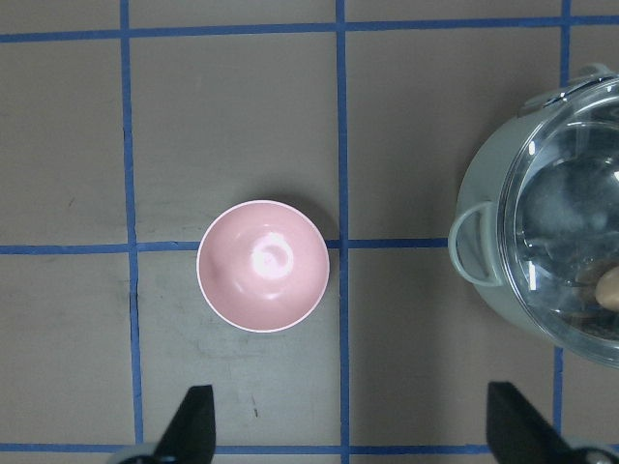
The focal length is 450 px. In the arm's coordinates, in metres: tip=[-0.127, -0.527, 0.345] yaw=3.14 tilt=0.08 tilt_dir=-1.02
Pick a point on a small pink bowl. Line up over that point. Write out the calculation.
Small pink bowl: pixel (263, 256)
Where the gripper would land: (335, 271)
Error right in the picture ≈ -0.080 m
Error up in the picture ≈ 0.019 m
Picture right, in the arm's axes = (cos(yaw), sin(yaw)) = (cos(3.14), sin(3.14)) = (-1.000, 0.002)
Picture up, in the arm's axes = (-sin(yaw), cos(yaw)) = (-0.002, -1.000)
Move = error right × picture right + error up × picture up = -0.080 × (-1.000, 0.002) + 0.019 × (-0.002, -1.000) = (0.080, -0.019) m
Goal = tip + move = (-0.127, -0.527) + (0.080, -0.019) = (-0.047, -0.546) m
Length of the move = √(0.080² + (-0.019)²) = 0.082 m
Lined up before moving (within 0.02 m)? 0.082 ≥ 0.02, so no
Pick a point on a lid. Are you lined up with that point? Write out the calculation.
Lid: pixel (559, 197)
Where the gripper would land: (335, 271)
Error right in the picture ≈ 0.224 m
Error up in the picture ≈ 0.079 m
Picture right, in the arm's axes = (cos(yaw), sin(yaw)) = (cos(3.14), sin(3.14)) = (-1.000, 0.002)
Picture up, in the arm's axes = (-sin(yaw), cos(yaw)) = (-0.002, -1.000)
Move = error right × picture right + error up × picture up = 0.224 × (-1.000, 0.002) + 0.079 × (-0.002, -1.000) = (-0.224, -0.079) m
Goal = tip + move = (-0.127, -0.527) + (-0.224, -0.079) = (-0.351, -0.606) m
Length of the move = √((-0.224)² + (-0.079)²) = 0.238 m
Lined up (within 0.02 m)? 0.238 ≥ 0.02, so no
